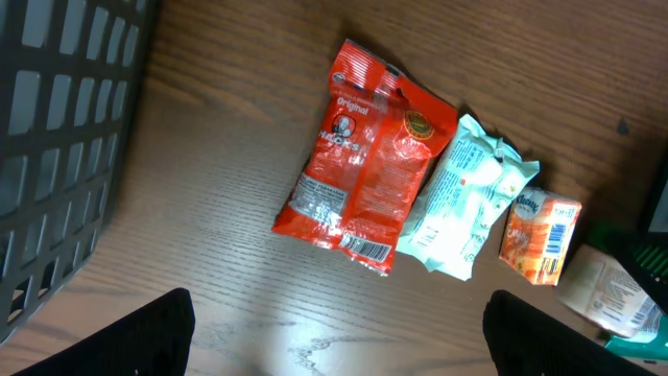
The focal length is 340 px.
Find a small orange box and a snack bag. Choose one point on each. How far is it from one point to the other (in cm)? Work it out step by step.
Small orange box: pixel (544, 213), depth: about 27.2 cm
Snack bag: pixel (388, 124), depth: about 25.8 cm
Offset in the image plane: about 14.5 cm
Depth offset = 27.2 - 25.8 = 1.4 cm
Distance = sqrt(offset in the image plane^2 + depth offset^2) = sqrt(14.5^2 + 1.4^2) = 14.6 cm
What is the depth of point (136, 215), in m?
0.29
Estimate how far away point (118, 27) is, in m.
0.19
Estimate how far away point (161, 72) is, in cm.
26.8
